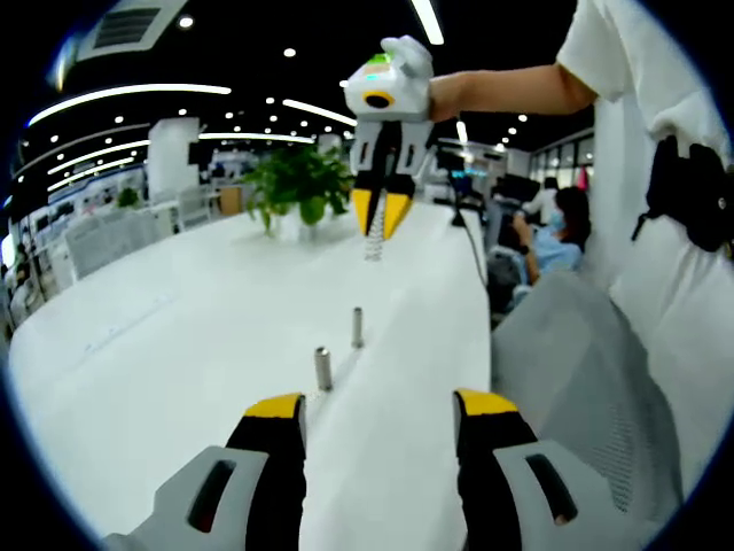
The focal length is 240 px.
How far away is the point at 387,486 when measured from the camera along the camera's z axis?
153 millimetres

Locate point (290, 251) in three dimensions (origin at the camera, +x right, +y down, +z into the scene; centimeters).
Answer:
(-23.2, -8.1, 64.2)

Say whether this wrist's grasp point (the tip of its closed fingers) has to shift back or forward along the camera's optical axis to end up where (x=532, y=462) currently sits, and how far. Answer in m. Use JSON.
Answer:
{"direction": "back", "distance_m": 0.069}

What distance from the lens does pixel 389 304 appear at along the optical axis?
0.429m

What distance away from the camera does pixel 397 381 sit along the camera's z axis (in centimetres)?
27.1

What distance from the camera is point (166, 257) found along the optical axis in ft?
1.883

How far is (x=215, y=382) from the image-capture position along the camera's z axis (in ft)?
0.755

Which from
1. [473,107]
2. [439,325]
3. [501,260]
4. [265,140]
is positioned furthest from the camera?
[265,140]

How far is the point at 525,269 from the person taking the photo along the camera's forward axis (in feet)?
3.331

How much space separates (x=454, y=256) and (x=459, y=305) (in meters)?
0.287

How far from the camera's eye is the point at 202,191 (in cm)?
240.4

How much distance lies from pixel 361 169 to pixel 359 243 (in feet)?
1.628

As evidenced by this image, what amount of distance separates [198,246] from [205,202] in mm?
2550

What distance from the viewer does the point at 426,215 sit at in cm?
130.2

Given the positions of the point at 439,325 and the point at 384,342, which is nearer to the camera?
the point at 384,342

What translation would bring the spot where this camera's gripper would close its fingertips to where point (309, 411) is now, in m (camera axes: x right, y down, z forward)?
(-0.072, 0.077, 0.106)

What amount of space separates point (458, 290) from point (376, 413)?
1.109 feet

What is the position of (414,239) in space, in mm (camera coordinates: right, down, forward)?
(138, -145, 825)

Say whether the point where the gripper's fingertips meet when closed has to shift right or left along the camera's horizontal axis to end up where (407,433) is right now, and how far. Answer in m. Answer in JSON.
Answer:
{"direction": "right", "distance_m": 0.029}

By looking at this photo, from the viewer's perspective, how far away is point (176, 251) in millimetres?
619

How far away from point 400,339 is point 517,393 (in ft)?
0.592

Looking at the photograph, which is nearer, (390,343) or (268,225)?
(390,343)

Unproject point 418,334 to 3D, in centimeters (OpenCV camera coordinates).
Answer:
(6.5, 8.0, 35.6)

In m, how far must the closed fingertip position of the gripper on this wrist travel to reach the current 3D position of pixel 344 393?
0.155

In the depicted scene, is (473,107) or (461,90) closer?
(461,90)

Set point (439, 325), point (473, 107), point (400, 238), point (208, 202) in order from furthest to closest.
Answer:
point (208, 202) → point (400, 238) → point (439, 325) → point (473, 107)

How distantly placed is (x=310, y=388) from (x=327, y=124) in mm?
6345
